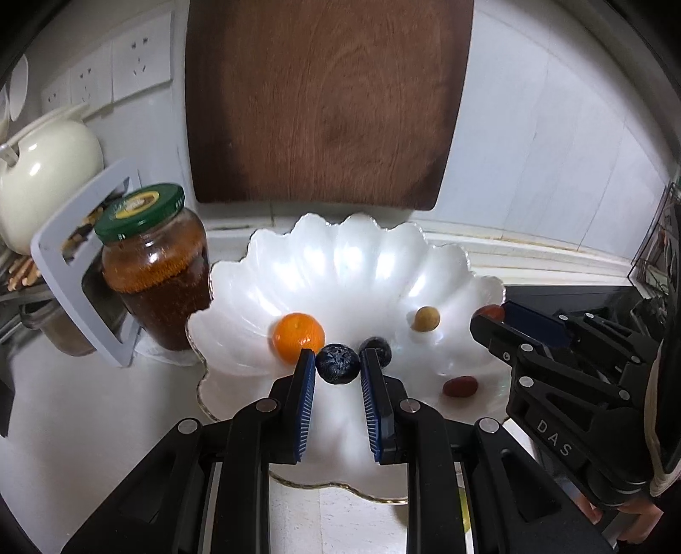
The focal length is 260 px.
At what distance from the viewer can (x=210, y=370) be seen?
0.158 meters

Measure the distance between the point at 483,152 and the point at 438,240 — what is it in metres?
0.136

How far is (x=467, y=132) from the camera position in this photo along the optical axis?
23.8 centimetres

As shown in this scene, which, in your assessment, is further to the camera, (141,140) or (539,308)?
(539,308)

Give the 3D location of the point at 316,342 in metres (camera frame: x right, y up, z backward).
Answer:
(-0.017, -0.044, -0.213)

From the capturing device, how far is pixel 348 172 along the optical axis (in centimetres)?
24.2

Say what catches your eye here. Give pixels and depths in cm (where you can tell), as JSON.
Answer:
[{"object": "cream teapot", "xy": [43, 170]}, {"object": "green-lidded jar", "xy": [155, 272], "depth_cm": 15.9}, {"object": "dark blueberry", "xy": [337, 365], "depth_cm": 11.9}, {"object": "wooden cutting board", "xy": [324, 102], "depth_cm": 19.2}, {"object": "white scalloped bowl", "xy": [324, 260], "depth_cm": 29.5}, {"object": "tan round fruit", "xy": [427, 318], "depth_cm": 25.0}]

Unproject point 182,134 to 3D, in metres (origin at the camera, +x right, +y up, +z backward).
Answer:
(-0.171, 0.170, -0.214)

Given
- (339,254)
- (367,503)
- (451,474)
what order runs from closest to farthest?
(451,474)
(367,503)
(339,254)

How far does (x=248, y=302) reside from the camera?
0.236 metres

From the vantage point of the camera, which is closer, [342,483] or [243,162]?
[342,483]

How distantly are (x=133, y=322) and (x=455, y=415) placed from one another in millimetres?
326

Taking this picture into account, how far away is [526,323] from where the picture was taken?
13.9cm

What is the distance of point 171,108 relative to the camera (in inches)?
7.43

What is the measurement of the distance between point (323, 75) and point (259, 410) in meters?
0.246

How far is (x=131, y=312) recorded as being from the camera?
175 mm

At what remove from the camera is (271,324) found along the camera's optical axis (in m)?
0.245

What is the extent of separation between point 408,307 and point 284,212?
185 millimetres
